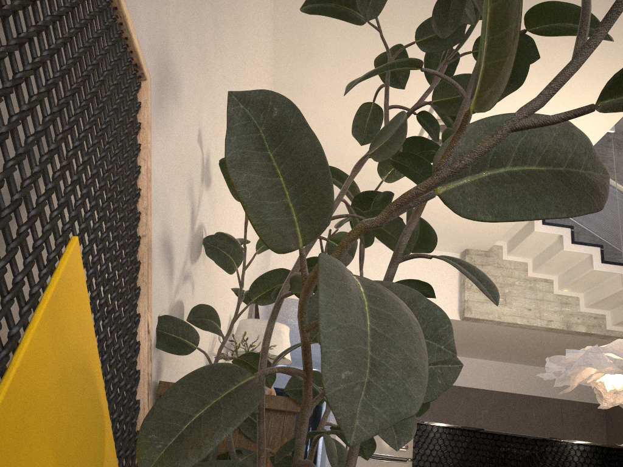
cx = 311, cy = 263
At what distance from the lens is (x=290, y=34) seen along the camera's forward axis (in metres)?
3.46

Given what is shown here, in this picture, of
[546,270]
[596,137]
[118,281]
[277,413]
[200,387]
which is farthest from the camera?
[546,270]

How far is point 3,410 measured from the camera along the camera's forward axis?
355 millimetres

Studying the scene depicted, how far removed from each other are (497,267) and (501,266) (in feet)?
0.17

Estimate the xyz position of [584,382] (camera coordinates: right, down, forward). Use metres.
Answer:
(1.90, 0.83, 3.75)

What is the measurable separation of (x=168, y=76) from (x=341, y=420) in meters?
1.14

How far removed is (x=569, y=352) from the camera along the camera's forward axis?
334 cm

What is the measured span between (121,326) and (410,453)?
666cm

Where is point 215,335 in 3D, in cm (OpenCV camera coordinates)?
(-47, 35, 264)

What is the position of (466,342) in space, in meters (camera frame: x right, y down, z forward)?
(2.03, 1.04, 7.06)

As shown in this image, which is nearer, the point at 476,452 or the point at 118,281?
the point at 118,281

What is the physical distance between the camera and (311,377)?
0.73 metres

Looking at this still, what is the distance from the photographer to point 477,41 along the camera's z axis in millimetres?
1448

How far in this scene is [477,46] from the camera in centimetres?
146

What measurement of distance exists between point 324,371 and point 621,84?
1.06ft

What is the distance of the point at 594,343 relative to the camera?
6.39m

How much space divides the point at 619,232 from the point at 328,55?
12.1 feet

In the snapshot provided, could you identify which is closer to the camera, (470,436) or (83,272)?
(83,272)

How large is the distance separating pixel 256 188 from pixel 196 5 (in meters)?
1.16

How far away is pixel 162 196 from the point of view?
138cm

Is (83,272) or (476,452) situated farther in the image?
(476,452)

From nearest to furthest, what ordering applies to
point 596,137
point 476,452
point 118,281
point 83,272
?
point 83,272, point 118,281, point 596,137, point 476,452

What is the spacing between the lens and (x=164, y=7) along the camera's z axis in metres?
1.20
